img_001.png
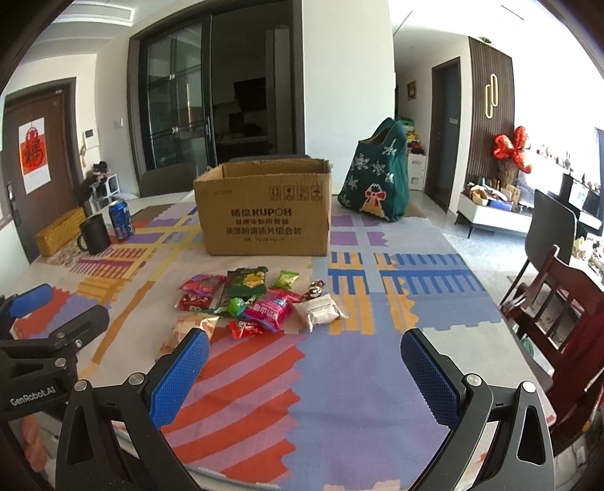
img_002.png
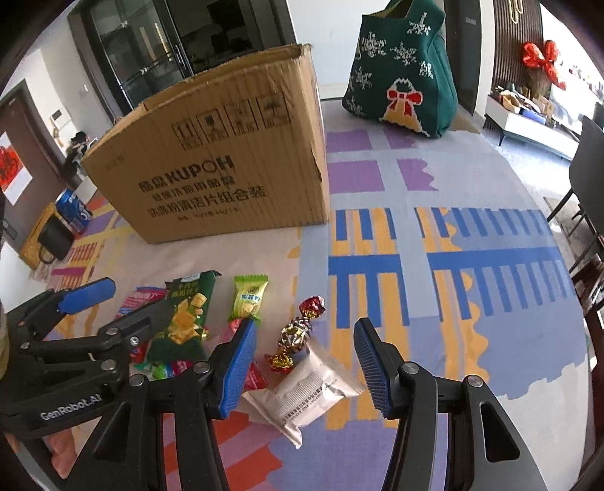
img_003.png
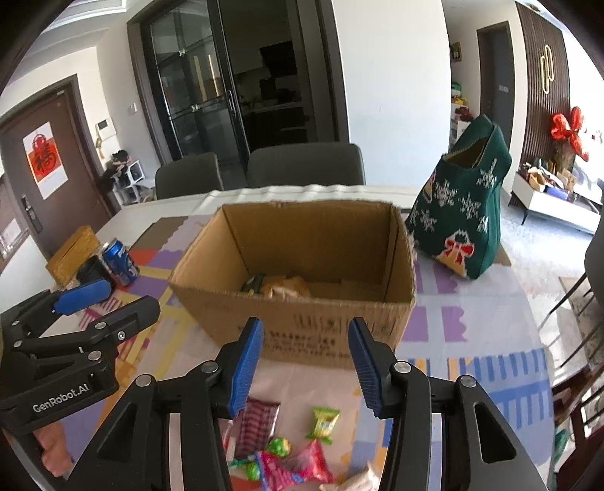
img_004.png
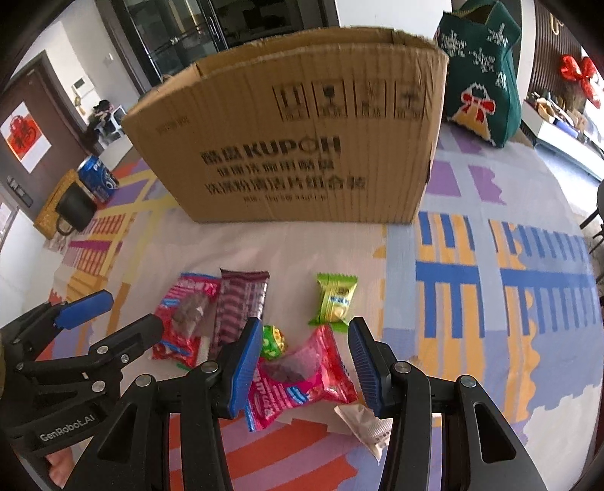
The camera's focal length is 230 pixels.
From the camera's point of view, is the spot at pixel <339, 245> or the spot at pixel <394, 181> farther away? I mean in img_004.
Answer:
The spot at pixel <339, 245>
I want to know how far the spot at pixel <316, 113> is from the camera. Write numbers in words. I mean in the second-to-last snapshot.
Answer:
One hundred thirty-three centimetres
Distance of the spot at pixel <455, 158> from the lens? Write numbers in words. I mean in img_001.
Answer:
Two hundred fifty-two centimetres
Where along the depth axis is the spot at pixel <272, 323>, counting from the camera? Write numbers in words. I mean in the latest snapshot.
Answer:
Eighteen centimetres
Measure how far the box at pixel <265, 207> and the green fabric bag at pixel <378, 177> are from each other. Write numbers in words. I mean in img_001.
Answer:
Twenty-nine centimetres
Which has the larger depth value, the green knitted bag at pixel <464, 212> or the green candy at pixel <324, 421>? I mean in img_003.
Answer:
The green knitted bag
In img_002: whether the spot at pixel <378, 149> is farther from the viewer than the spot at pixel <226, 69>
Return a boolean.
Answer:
True
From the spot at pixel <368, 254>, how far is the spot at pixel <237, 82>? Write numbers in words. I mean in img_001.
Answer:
Three hundred fifty-three centimetres
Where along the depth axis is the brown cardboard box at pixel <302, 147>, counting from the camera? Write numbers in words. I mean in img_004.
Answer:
Fourteen centimetres
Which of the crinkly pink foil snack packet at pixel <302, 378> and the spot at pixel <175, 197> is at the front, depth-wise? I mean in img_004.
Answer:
The crinkly pink foil snack packet at pixel <302, 378>
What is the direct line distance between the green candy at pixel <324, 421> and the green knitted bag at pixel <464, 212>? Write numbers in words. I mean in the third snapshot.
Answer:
Thirty-three centimetres
